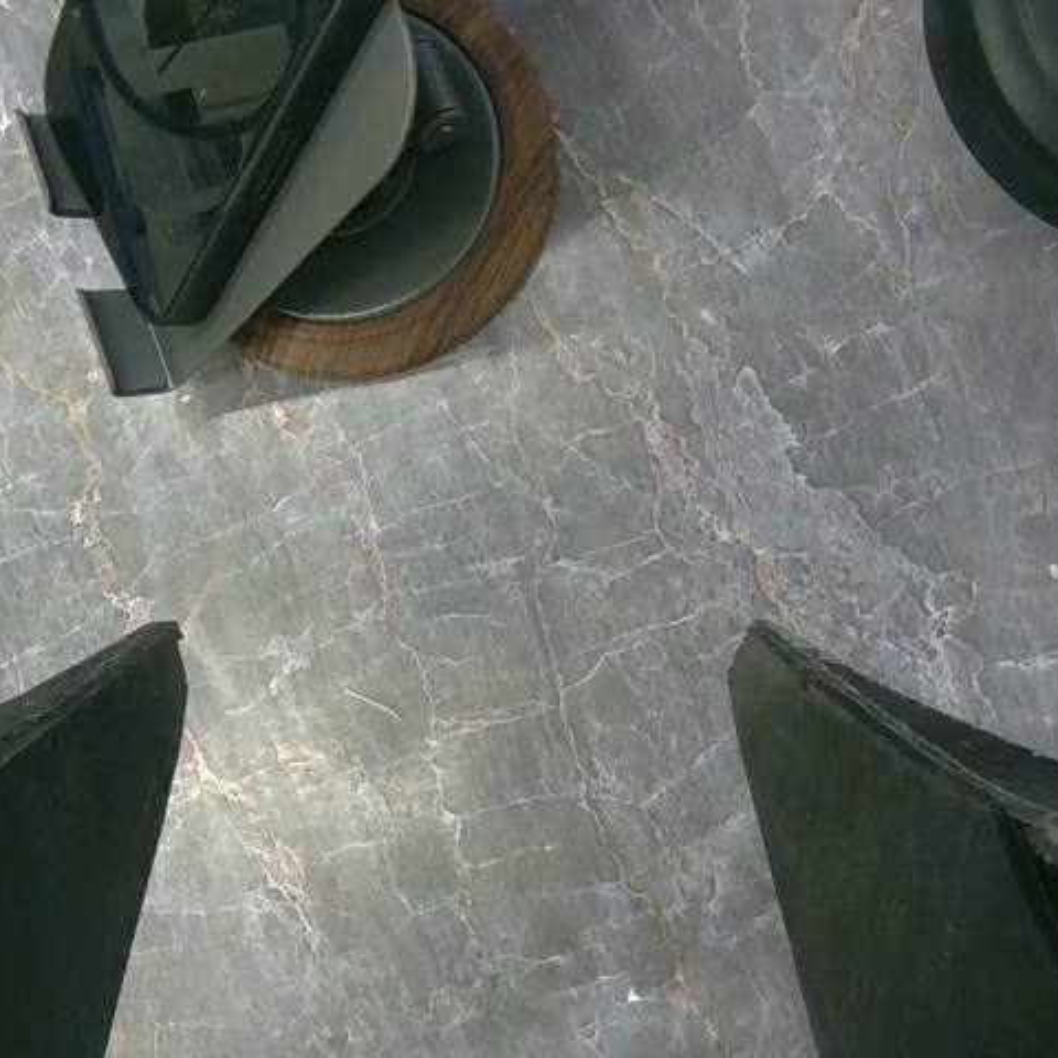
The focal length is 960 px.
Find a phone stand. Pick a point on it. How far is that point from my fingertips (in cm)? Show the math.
Where the fingertips would meet: pixel (456, 639), depth ≈ 15.0 cm
Phone stand: pixel (404, 199), depth ≈ 20.5 cm
Ahead = object depth - fingertip depth = 20.5 - 15.0 = 5.5 cm
Right of the fingertips ≈ -1.2 cm
Down from the fingertips ≈ -8.8 cm
Total distance = √(ahead² + right² + down²) = √(5.5² + (-1.2)² + (-8.8)²) = 10.4 cm
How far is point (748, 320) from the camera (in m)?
0.207
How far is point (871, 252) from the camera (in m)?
0.204
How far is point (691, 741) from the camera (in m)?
0.209
